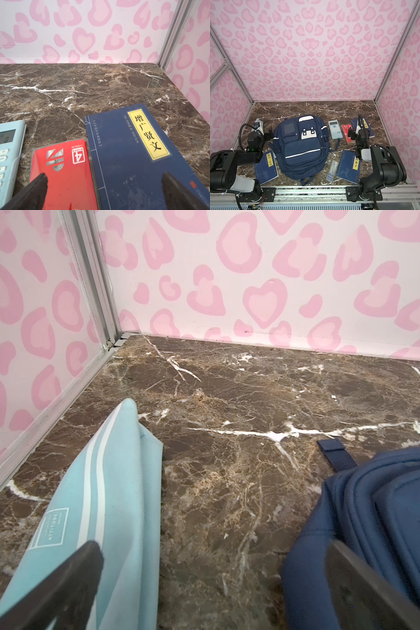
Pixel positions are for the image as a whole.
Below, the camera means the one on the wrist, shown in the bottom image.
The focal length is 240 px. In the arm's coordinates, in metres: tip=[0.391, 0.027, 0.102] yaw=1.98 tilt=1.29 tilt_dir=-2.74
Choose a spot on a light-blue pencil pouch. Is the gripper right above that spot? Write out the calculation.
Light-blue pencil pouch: at (108, 501)
Where the gripper would land: (206, 611)
Gap right in the picture ≈ -0.063 m
Gap up in the picture ≈ 0.043 m
Picture right, in the arm's axes = (cos(yaw), sin(yaw)) = (cos(1.98), sin(1.98)) = (-0.398, 0.917)
Picture up, in the arm's axes = (-sin(yaw), cos(yaw)) = (-0.917, -0.398)
Move = gap right · picture right + gap up · picture up = -0.063 · (-0.398, 0.917) + 0.043 · (-0.917, -0.398) = (-0.014, -0.075) m
Target = tip + move = (0.391, 0.027) + (-0.014, -0.075) = (0.377, -0.048) m
Length of the move = √((-0.014)² + (-0.075)²) = 0.076 m
Lined up (within 0.02 m)? 0.076 ≥ 0.02, so no
